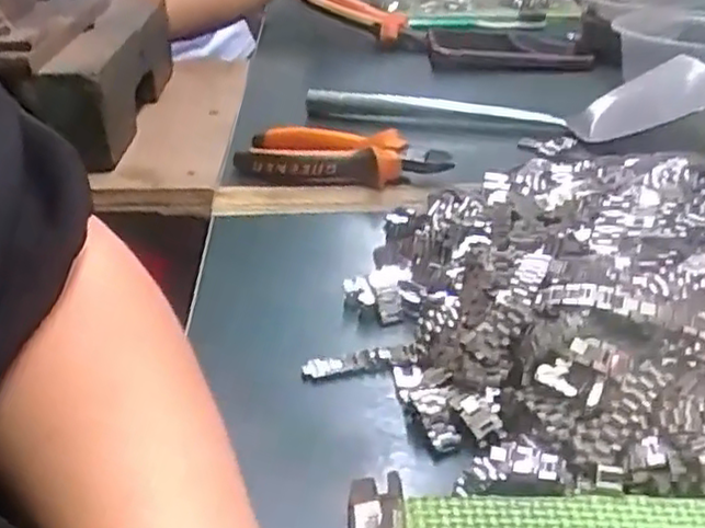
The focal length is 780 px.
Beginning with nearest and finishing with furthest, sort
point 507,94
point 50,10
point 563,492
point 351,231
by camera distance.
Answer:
point 563,492 → point 351,231 → point 50,10 → point 507,94

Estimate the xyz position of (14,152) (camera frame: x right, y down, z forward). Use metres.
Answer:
(-0.120, -0.039, 0.269)

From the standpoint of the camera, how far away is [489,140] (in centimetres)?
65.6

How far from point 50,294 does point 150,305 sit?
1.70 inches

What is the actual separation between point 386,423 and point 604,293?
112 millimetres

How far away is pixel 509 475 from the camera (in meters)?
0.310

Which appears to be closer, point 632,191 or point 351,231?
point 632,191

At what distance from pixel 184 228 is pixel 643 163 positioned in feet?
1.056

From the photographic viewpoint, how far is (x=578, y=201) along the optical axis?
446 millimetres

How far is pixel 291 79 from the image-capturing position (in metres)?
1.109

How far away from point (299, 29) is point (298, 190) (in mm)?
506

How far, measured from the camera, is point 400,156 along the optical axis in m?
0.553

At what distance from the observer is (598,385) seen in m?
0.325

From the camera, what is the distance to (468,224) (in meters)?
0.461

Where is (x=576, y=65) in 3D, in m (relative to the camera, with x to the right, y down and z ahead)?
(0.229, -0.204, 0.809)

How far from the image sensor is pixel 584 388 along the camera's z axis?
0.327 metres

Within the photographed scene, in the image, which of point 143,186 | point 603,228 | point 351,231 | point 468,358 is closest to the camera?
point 468,358

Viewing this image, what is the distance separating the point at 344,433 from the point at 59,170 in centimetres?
16.9

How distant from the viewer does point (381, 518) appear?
28.8 centimetres

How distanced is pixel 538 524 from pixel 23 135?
0.239 meters

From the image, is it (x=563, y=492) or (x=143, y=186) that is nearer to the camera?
(x=563, y=492)

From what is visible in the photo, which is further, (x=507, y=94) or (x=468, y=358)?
(x=507, y=94)

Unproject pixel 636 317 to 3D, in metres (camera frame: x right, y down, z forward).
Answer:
(0.123, 0.023, 0.342)
